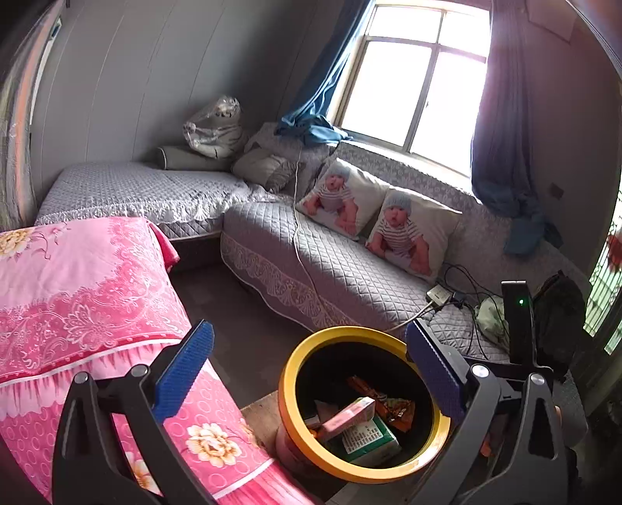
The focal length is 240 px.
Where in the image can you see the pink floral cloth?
[70, 295]

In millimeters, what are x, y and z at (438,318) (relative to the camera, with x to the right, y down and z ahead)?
(433, 224, 710)

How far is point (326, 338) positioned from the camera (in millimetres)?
365

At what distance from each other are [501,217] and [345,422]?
1241mm

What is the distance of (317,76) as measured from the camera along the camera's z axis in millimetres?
1465

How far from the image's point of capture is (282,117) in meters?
1.532

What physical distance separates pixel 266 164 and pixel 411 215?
1.006 m

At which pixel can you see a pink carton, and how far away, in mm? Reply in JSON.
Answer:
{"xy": [348, 418], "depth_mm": 283}

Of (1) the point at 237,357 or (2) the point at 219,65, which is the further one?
(2) the point at 219,65

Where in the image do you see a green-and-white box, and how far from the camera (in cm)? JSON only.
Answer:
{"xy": [369, 439], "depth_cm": 28.6}

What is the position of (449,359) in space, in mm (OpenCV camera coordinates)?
(54, 42, 75)

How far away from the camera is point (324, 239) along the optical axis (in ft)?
3.362

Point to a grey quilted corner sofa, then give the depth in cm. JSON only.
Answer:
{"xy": [331, 264], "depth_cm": 81.6}

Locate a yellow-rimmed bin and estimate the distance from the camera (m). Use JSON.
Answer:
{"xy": [296, 369], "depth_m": 0.295}

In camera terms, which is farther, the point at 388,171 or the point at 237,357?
the point at 388,171

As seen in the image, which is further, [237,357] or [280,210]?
[280,210]

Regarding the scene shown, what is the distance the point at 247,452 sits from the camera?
16.5 centimetres

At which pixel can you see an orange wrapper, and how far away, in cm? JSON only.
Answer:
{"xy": [393, 408], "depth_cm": 34.5}

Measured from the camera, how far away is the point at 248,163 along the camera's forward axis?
63.26 inches

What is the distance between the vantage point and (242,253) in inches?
40.43

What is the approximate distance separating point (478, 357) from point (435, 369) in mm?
718

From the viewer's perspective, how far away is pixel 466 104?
125.0 centimetres

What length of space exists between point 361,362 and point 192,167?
1652 millimetres
